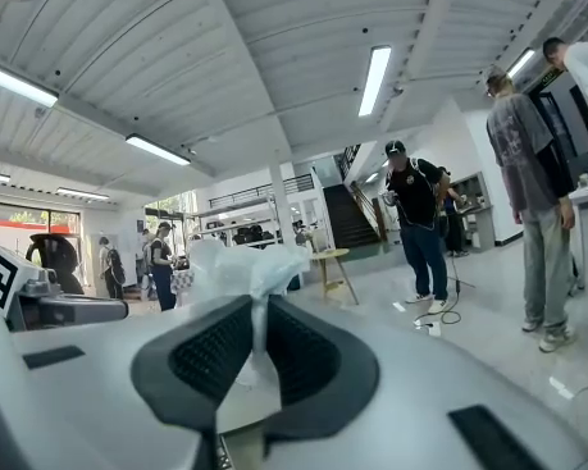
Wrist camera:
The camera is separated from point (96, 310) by 148 millimeters.
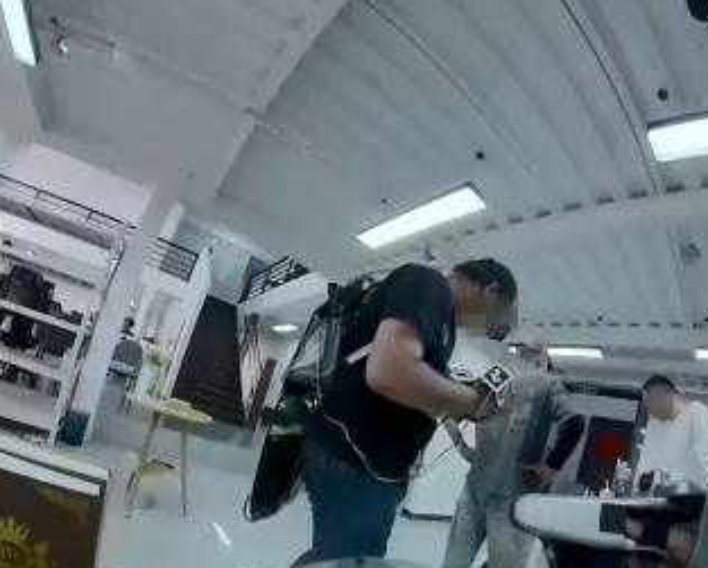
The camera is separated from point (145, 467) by 1731 millimeters.
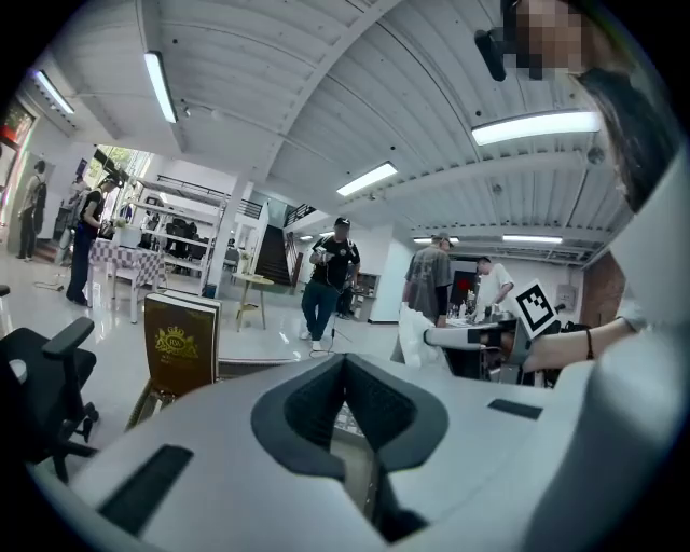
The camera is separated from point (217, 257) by 2675 millimeters.
